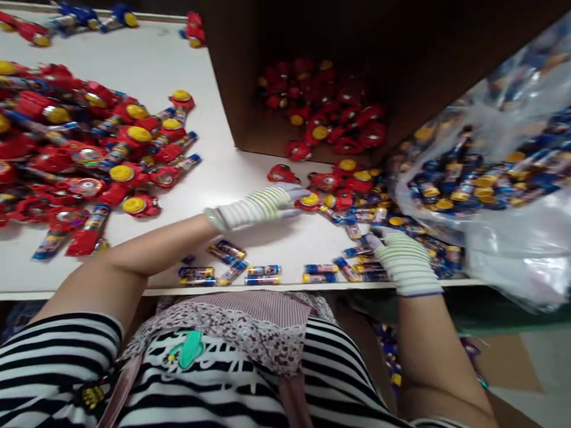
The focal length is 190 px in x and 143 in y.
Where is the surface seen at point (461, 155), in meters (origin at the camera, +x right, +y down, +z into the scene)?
(0.324, -0.145, 0.378)

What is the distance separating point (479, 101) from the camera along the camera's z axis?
32.7 centimetres

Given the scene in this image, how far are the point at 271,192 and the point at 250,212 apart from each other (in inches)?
2.34

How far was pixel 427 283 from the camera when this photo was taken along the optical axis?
0.300 meters

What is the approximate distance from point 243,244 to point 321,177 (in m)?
0.278

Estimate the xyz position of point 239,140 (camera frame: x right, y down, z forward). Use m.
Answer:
(-0.117, -0.245, 0.453)

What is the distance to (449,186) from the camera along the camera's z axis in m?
0.389

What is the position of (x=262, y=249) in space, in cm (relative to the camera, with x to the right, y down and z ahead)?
(-5.5, 10.7, 42.7)

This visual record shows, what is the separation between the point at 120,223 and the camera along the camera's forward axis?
0.378 metres

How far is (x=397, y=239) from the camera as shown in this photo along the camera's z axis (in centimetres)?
33.9

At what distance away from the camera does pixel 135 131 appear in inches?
13.80

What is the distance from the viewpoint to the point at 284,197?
12.60 inches

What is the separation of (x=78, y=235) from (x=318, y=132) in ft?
1.922

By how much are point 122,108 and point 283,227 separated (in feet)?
1.698

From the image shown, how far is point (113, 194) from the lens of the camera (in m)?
0.349

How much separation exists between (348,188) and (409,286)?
0.894 ft

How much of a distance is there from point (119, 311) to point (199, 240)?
13.9 centimetres

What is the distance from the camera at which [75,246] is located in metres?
0.301
